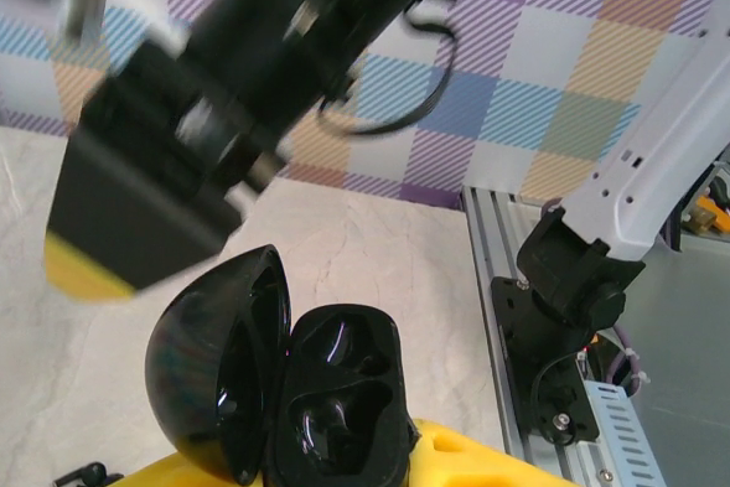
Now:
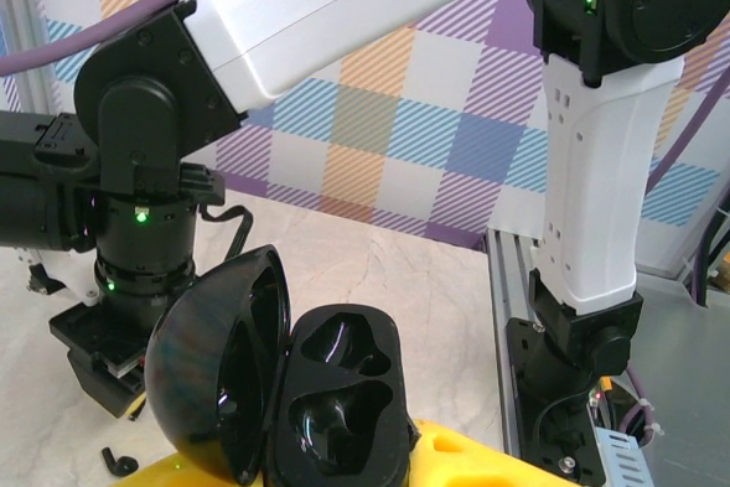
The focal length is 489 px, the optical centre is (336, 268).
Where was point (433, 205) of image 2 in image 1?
[407, 165]
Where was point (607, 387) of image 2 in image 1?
[594, 339]
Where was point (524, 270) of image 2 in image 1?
[504, 228]
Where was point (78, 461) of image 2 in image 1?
[58, 467]
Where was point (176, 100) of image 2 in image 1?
moved
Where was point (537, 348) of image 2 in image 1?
[525, 307]
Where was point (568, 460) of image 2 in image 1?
[562, 417]
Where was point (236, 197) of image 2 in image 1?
hidden
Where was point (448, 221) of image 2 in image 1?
[422, 181]
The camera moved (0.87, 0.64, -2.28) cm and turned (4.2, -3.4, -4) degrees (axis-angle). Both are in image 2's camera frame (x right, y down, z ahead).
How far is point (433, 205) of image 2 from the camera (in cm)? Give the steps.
In image 1: (407, 165)
Lens distortion: small
Corrected for the turn = (407, 165) rotated by (-4.2, 3.4, 4) degrees = (442, 207)
Shift in x = 442 - 433 = 9 px, too small to triangulate
Depth by eye ≈ 75.1 cm
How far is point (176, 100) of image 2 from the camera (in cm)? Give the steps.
In image 1: it moved, so can't triangulate
Depth by eye ≈ 22.1 cm
